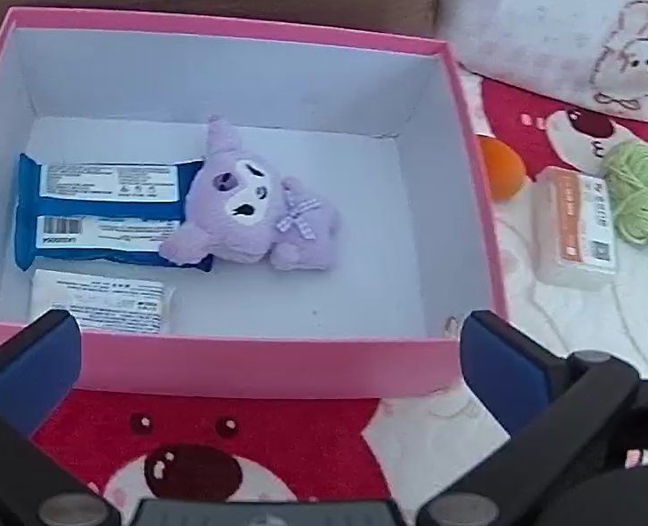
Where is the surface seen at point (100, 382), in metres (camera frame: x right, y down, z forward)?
(-0.121, 0.069, 0.349)

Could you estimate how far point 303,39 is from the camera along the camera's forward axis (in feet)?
1.31

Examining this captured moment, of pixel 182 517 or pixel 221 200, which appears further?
pixel 221 200

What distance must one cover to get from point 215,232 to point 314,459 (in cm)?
14.9

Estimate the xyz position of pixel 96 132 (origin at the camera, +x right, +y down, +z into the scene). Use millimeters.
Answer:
(-162, -91, 448)

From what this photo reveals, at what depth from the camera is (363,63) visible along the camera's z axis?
0.42 meters

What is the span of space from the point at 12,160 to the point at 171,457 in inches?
8.54

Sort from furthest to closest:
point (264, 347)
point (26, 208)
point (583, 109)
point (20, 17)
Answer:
1. point (583, 109)
2. point (26, 208)
3. point (20, 17)
4. point (264, 347)

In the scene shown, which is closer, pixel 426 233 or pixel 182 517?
pixel 182 517

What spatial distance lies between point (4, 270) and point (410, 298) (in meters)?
0.27

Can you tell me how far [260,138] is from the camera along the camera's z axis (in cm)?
47.6

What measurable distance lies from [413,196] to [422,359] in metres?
0.16

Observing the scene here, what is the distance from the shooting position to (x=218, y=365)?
12.85 inches

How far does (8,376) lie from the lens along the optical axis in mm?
102

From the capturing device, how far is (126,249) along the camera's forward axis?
1.293 ft

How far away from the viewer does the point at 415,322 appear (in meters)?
0.44

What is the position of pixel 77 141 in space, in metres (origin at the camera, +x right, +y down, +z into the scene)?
(-0.174, -0.084, 0.442)

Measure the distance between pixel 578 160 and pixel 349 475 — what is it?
1.086 ft

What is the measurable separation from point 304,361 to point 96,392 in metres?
0.13

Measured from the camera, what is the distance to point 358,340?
0.31 meters

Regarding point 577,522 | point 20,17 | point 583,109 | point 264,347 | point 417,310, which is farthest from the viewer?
point 583,109

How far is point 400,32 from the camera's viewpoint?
475 mm

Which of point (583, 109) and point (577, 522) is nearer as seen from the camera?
point (577, 522)
